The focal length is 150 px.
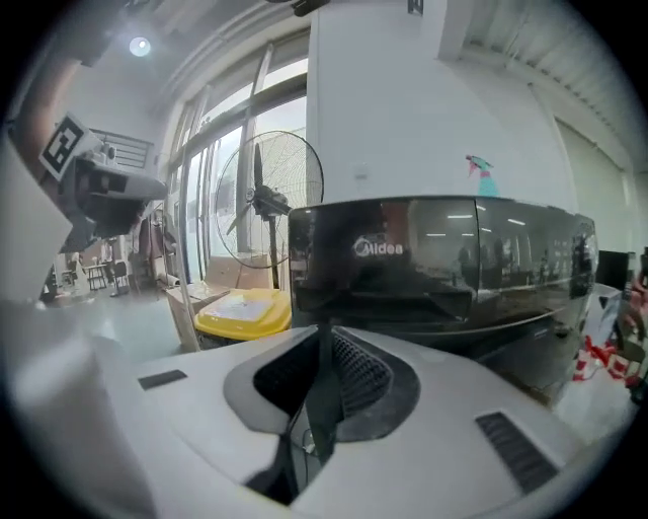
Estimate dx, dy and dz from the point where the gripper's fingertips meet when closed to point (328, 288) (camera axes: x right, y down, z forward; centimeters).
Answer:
(0.9, -1.3, 6.5)

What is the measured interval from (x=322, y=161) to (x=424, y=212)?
105.8 cm

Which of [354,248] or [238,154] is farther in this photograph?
[238,154]

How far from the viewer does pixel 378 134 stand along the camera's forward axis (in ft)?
2.819

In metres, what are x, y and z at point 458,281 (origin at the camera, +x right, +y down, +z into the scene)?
(0.132, 0.028, 0.125)

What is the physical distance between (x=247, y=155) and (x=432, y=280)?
2089 millimetres

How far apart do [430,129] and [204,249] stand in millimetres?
2836

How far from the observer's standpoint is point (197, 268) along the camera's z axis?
2013 mm

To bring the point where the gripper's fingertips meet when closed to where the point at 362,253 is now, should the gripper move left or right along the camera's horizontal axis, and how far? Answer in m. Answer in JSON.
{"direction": "right", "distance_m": 0.045}

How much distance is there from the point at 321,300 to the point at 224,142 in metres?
2.650

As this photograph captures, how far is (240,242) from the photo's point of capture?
1531 millimetres

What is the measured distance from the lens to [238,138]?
157.6 centimetres

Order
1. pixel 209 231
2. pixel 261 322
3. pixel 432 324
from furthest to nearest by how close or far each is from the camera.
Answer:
pixel 209 231 > pixel 261 322 > pixel 432 324

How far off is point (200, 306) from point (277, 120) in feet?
6.617

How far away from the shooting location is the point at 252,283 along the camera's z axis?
42.62 inches

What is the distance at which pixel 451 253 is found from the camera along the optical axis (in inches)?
5.02

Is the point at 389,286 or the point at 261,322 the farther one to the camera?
the point at 261,322

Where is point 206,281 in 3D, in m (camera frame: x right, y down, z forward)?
(-1.073, 0.251, 1.144)

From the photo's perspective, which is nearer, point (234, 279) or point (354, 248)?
point (354, 248)

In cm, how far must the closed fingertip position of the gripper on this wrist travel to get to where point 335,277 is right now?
7.0

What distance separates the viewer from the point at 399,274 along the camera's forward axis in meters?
0.146

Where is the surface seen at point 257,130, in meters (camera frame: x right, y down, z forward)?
(-0.865, -1.532, 1.515)

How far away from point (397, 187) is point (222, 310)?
3.679ft

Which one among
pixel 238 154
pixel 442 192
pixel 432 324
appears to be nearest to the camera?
pixel 432 324

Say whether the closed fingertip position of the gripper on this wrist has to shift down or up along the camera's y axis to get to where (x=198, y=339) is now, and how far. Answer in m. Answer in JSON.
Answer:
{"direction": "down", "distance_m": 0.275}

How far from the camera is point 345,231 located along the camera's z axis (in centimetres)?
16.3

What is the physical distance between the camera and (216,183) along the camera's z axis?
1728 mm
